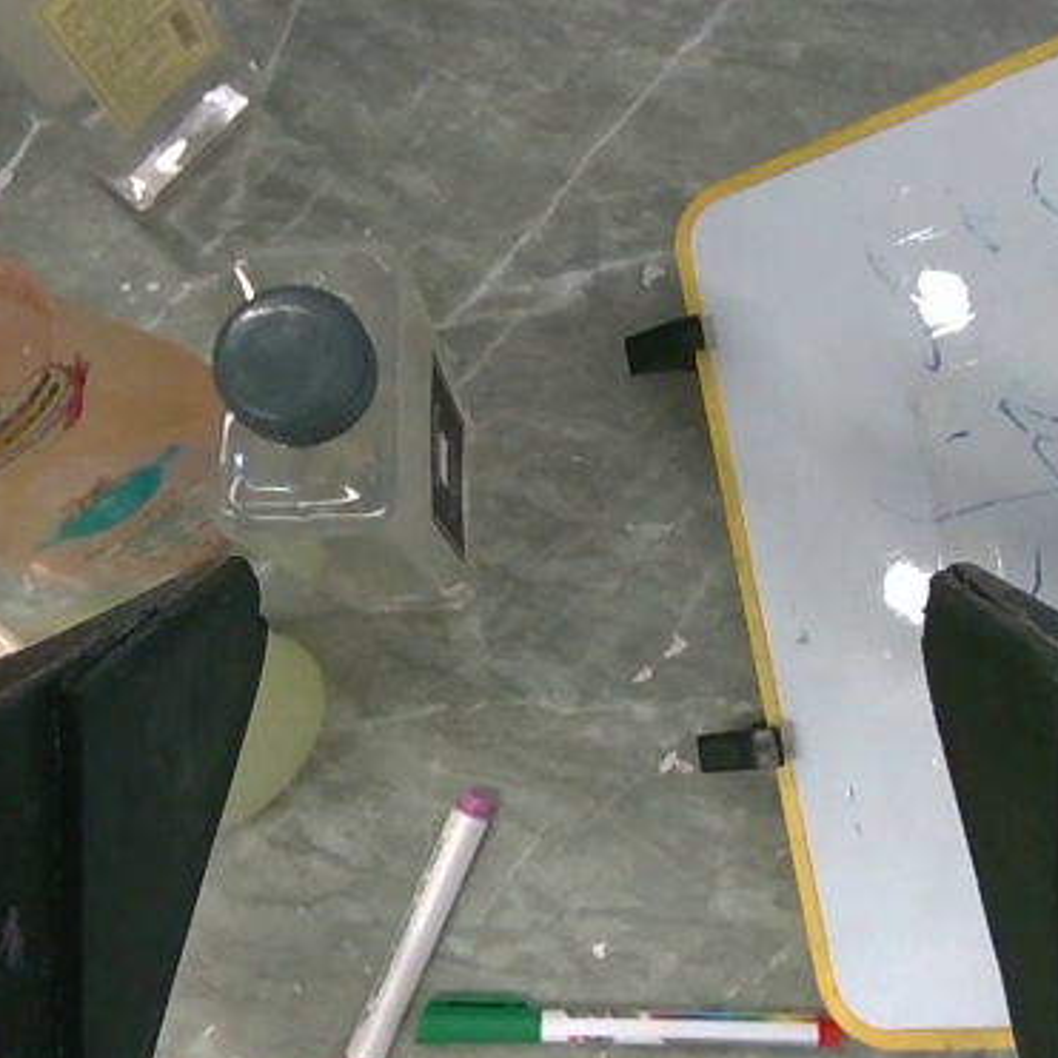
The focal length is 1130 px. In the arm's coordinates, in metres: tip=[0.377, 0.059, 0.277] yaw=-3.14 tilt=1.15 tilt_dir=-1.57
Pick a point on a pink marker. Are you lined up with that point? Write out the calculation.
Pink marker: pixel (375, 1030)
Spot straight below the gripper: (613, 688)
Error right in the image ≈ -0.077 m
Error up in the image ≈ -0.112 m
Image right, in the arm's axes = (cos(yaw), sin(yaw)) = (cos(-3.14), sin(-3.14)) = (-1.000, -0.002)
Image up, in the arm's axes = (-sin(yaw), cos(yaw)) = (0.002, -1.000)
Move = error right × image right + error up × image up = -0.077 × (-1.000, -0.002) + (-0.112) × (0.002, -1.000) = (0.077, 0.112) m
New position = tip + move = (0.377, 0.059) + (0.077, 0.112) = (0.454, 0.171) m
Distance to move = √(0.077² + 0.112²) = 0.136 m
Lined up (within 0.02 m)? 0.136 ≥ 0.02, so no
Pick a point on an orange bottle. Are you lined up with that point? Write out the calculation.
Orange bottle: pixel (52, 432)
Spot straight below the gripper: (613, 688)
Error right in the image ≈ -0.140 m
Error up in the image ≈ 0.053 m
Image right, in the arm's axes = (cos(yaw), sin(yaw)) = (cos(-3.14), sin(-3.14)) = (-1.000, -0.002)
Image up, in the arm's axes = (-sin(yaw), cos(yaw)) = (0.002, -1.000)
Move = error right × image right + error up × image up = -0.140 × (-1.000, -0.002) + 0.053 × (0.002, -1.000) = (0.140, -0.053) m
New position = tip + move = (0.377, 0.059) + (0.140, -0.053) = (0.517, 0.006) m
Distance to move = √(0.140² + (-0.053)²) = 0.150 m
Lined up (within 0.02 m)? 0.150 ≥ 0.02, so no
